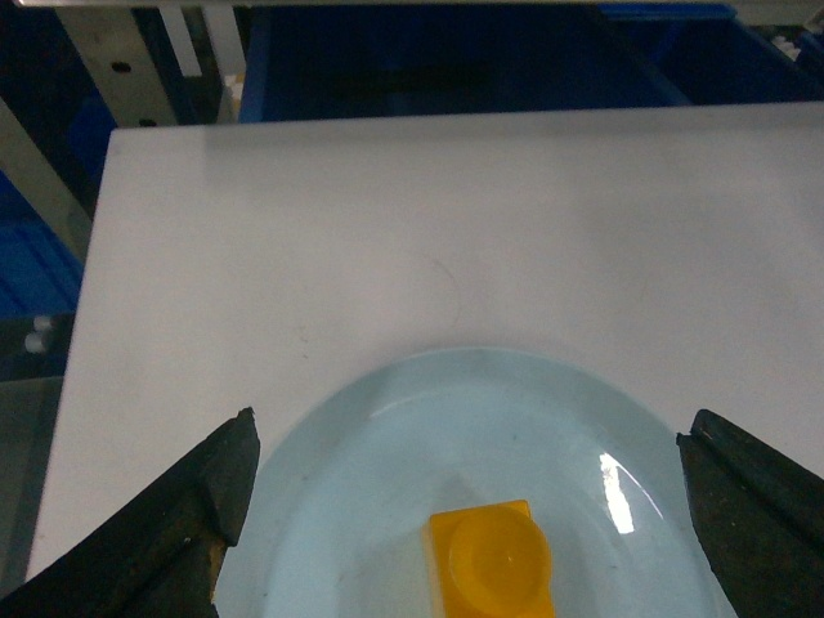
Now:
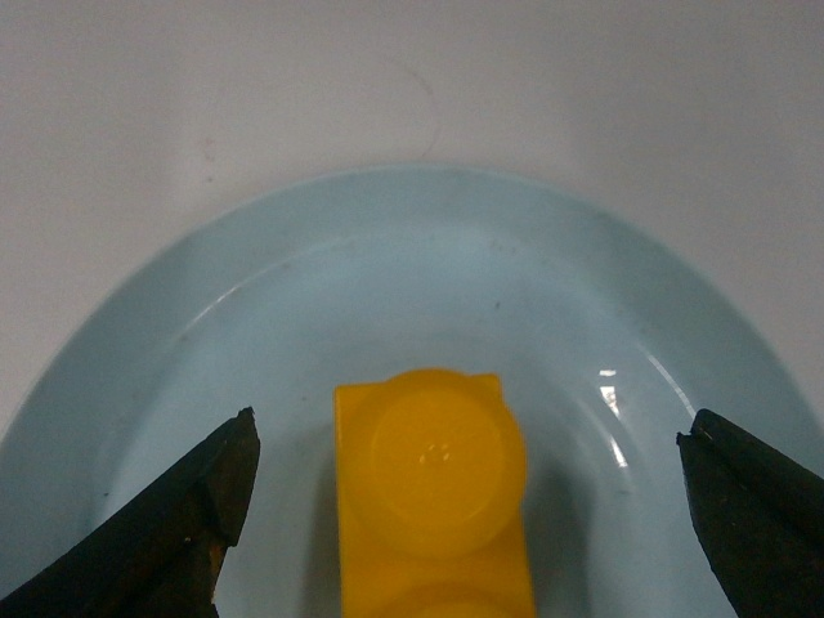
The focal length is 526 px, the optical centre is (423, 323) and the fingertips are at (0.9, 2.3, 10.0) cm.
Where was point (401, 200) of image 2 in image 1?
[443, 369]
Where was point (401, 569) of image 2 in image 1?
out of view
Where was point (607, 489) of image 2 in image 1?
[601, 565]
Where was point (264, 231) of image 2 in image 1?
[354, 399]
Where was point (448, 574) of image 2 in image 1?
out of view
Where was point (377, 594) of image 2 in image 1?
out of view
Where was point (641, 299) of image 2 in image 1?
[612, 427]
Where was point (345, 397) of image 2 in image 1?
[438, 521]
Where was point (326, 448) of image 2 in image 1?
[409, 550]
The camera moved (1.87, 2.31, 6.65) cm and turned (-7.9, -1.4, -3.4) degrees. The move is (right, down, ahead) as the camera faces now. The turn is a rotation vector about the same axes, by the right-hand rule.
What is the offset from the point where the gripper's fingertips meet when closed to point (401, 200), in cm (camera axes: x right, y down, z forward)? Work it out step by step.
In image 1: (443, 369)
Lens distortion: small
With the camera's turn undone = (443, 369) rotated by (7.9, 1.4, 3.4) degrees = (455, 298)
Disparity in y = 298 - 200 = 98 px
Pixels from centre = 298 - 323 = -25 px
Depth = (focal length * move down - pixels from centre * move ahead) / disparity = (526 * 2.31 - (-25) * 6.65) / 98 = (1215.06 - (-166.25)) / 98 = 1381.31 / 98 = 14.1 cm
Right of the camera = (x - centre x) * depth / focal length = (401 - 423) * 14.1 / 526 = -0.6 cm
Down from the camera = (y - centre y) * depth / focal length = (200 - 323) * 14.1 / 526 = -3.3 cm
From the fingertips = (right, down, depth) - fingertips = (-0.6, -3.3, 14.1) - (0.9, 2.3, 10.0) = (-1.5, -5.6, 4.1) cm
Between the fingers? no
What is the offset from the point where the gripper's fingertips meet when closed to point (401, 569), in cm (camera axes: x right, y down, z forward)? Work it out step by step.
In image 1: out of view, so can't triangulate
Depth by eye: about 8.2 cm
Right of the camera = (x - centre x) * depth / focal length = (401 - 423) * 8.2 / 526 = -0.3 cm
Down from the camera = (y - centre y) * depth / focal length = (569 - 323) * 8.2 / 526 = 3.8 cm
From the fingertips = (right, down, depth) - fingertips = (-0.3, 3.8, 8.2) - (0.9, 2.3, 10.0) = (-1.2, 1.5, -1.8) cm
Between the fingers? yes
